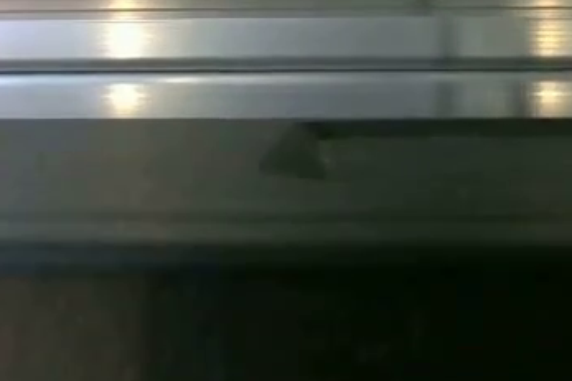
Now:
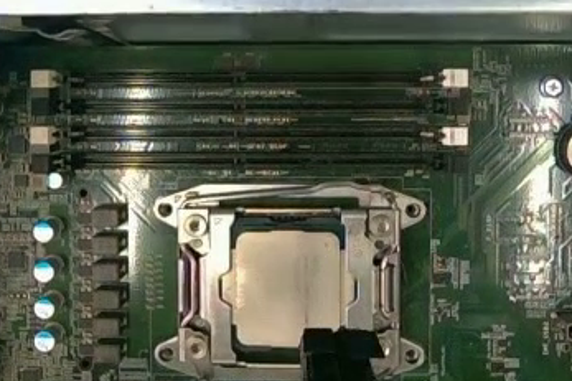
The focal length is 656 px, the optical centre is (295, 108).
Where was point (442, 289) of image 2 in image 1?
out of view
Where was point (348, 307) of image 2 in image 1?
out of view
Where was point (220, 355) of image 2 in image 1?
out of view
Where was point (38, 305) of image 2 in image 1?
out of view
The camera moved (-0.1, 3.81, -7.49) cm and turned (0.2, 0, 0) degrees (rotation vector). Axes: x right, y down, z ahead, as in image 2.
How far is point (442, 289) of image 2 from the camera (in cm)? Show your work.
Match in image 1: out of view, so can't triangulate
Depth by eye ≈ 25.2 cm
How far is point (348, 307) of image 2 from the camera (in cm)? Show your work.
Match in image 1: out of view, so can't triangulate
Depth by eye ≈ 24.5 cm
